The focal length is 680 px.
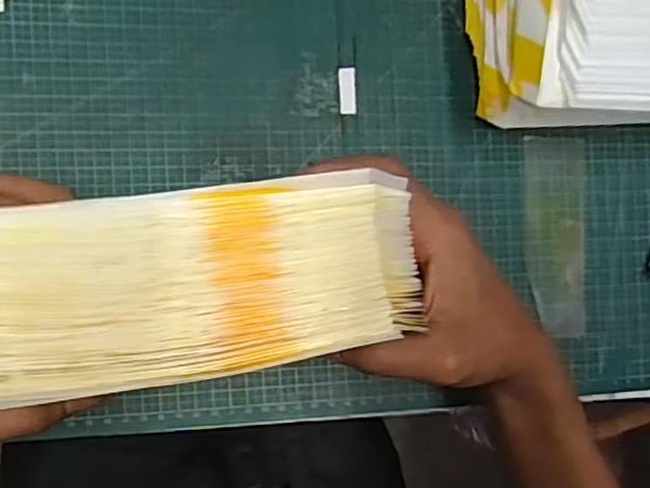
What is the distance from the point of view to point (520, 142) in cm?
44.5

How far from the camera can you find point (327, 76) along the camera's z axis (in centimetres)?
41.8

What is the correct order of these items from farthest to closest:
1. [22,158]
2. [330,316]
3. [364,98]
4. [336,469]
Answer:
[336,469], [364,98], [22,158], [330,316]

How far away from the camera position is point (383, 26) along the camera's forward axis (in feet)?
1.414

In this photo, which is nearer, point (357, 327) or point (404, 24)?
point (357, 327)

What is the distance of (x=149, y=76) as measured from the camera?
39.2cm

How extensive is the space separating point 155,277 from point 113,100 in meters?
0.155

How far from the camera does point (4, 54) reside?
37.2 centimetres

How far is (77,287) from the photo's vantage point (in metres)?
0.267

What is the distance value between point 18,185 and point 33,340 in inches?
3.37

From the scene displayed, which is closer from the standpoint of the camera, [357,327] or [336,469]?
[357,327]

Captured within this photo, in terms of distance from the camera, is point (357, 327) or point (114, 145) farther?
point (114, 145)

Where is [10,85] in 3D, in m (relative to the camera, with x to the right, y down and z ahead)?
(-0.174, -0.086, 0.372)

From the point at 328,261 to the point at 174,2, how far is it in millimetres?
201

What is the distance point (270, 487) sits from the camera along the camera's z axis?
487mm

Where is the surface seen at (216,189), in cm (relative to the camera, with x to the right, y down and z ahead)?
(-4.5, -2.1, 28.1)

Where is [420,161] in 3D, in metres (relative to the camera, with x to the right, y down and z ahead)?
(0.057, -0.049, 0.429)

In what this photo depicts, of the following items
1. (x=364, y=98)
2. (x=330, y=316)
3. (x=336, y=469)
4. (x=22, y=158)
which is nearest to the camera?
(x=330, y=316)

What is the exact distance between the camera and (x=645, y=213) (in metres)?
0.464

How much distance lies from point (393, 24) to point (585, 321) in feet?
0.726

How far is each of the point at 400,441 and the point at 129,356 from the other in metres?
0.933

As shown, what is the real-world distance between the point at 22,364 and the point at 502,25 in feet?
1.007

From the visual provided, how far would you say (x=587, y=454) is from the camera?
0.360 meters
